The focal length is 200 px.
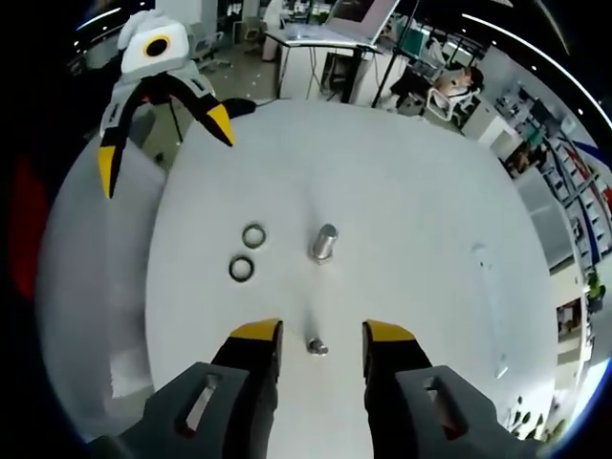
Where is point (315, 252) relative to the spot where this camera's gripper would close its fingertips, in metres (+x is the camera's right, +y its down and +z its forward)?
(-0.004, -0.038, 0.126)

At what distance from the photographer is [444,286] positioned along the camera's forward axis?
277 mm

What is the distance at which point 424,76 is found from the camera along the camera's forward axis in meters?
1.405

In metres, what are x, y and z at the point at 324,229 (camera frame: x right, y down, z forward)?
(0.010, -0.005, 0.212)

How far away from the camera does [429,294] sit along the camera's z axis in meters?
0.268

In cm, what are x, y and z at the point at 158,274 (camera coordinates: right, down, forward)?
(-21.8, 5.7, 21.7)

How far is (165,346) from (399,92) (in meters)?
2.356

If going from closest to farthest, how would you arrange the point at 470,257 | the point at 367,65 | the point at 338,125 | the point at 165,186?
the point at 165,186
the point at 470,257
the point at 338,125
the point at 367,65

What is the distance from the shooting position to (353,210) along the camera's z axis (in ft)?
1.021

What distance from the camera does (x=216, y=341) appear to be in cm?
19.7

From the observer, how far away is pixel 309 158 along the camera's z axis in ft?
1.145

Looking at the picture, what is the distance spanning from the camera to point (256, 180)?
0.309m

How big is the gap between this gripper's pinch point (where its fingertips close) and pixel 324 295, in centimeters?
12.1

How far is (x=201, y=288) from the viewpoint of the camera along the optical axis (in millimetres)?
223

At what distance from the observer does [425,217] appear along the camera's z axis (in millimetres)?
335

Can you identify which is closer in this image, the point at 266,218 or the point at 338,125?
the point at 266,218

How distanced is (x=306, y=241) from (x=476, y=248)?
358mm

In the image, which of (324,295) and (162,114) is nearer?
(324,295)

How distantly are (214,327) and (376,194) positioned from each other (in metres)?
0.318

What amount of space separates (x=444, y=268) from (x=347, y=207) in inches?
7.77

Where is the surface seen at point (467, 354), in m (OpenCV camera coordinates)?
(0.259, 0.205, 0.226)

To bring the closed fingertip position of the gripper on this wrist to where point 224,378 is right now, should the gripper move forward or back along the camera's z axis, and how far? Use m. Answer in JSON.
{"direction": "back", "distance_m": 0.071}

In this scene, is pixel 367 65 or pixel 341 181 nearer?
pixel 341 181

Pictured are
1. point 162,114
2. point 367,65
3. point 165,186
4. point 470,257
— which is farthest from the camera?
point 162,114

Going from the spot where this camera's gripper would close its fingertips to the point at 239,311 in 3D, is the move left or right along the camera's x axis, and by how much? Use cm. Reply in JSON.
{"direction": "left", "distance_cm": 9.5}

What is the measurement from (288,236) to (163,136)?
1.949m

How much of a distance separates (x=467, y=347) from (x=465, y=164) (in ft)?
1.665
